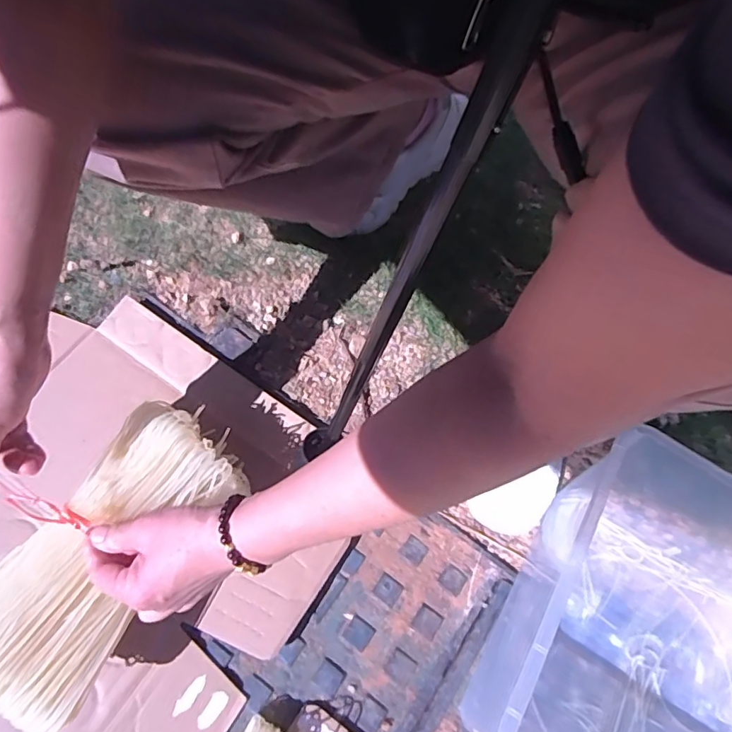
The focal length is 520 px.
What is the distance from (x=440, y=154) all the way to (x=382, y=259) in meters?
0.148

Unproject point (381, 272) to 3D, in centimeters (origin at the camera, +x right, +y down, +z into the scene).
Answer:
(1.7, -11.8, 68.2)

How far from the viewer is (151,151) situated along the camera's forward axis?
14.83 inches

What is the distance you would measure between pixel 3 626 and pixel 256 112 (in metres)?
0.412

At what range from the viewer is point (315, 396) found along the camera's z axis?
585 millimetres

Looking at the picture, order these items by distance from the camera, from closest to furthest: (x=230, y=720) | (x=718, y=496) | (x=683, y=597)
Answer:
(x=230, y=720), (x=683, y=597), (x=718, y=496)

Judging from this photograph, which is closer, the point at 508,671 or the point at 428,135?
the point at 508,671

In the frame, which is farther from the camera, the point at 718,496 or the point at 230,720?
the point at 718,496

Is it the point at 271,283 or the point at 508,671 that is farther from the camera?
the point at 271,283

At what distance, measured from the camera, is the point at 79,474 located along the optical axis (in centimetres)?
48.2

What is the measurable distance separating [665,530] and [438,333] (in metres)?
0.333

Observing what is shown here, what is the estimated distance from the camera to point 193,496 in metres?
0.410

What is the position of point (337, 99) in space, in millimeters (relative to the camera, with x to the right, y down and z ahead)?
(-25, -215, 438)

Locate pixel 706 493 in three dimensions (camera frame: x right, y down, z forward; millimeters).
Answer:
(387, 147, 622)

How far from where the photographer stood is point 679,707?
1.622 ft

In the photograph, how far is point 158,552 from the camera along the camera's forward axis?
0.326 m

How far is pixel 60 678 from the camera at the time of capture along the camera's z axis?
341mm

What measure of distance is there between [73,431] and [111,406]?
0.044 metres

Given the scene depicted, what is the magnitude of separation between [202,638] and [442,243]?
0.576 meters

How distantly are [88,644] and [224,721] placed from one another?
0.486 feet

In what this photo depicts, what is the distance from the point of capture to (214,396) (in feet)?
1.774

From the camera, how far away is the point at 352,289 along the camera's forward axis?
0.664 meters

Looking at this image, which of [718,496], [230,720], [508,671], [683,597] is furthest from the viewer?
[718,496]
